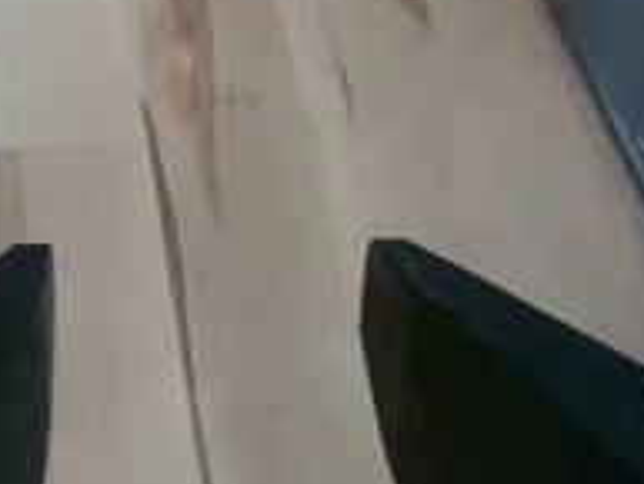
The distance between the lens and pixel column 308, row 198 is 28 cm.
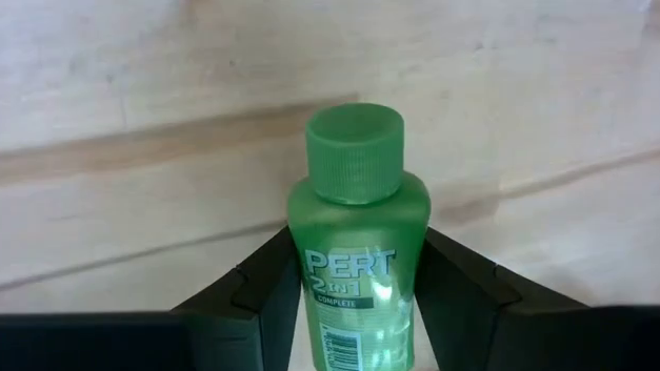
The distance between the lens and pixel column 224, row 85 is 11 cm.
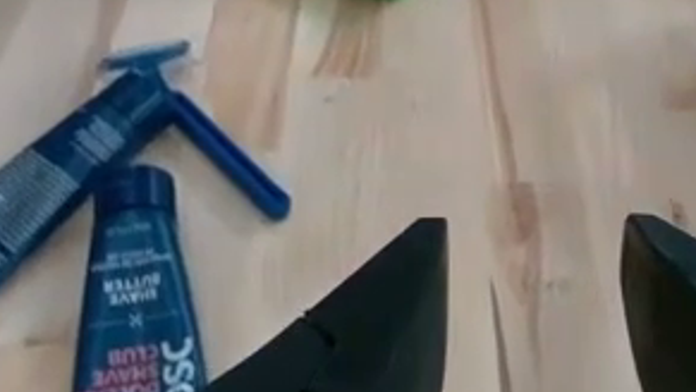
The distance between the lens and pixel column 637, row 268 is 10 cm.
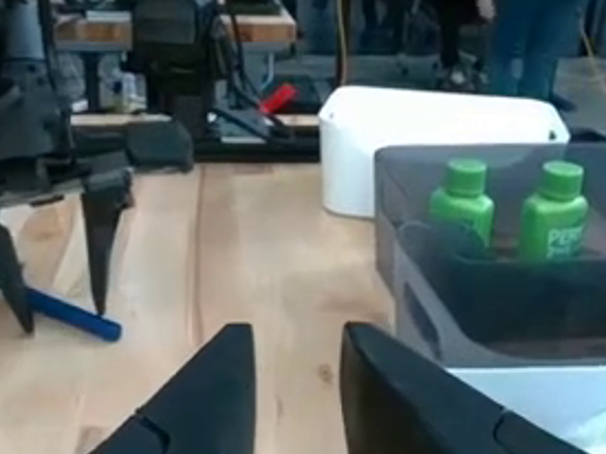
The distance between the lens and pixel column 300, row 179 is 69 cm.
